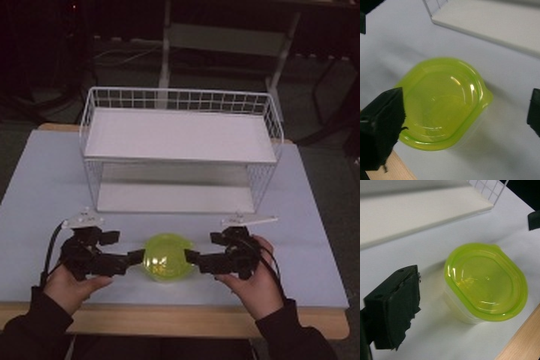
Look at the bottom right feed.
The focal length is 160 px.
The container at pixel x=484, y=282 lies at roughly 19 cm from the camera.
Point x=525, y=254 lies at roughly 34 cm from the camera.
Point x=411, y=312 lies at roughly 9 cm from the camera.
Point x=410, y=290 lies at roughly 9 cm from the camera.
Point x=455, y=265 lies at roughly 19 cm from the camera.
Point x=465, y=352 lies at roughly 19 cm from the camera.
